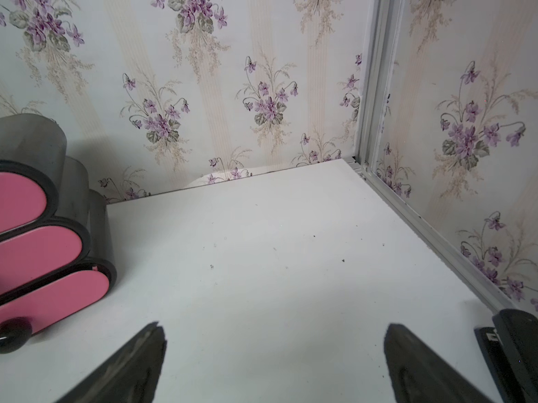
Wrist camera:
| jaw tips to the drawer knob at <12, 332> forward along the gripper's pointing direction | 9.0 cm. |
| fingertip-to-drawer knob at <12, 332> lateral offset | Left by 26.2 cm. |
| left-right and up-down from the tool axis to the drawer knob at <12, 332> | Left by 26.2 cm and down by 12.5 cm. |
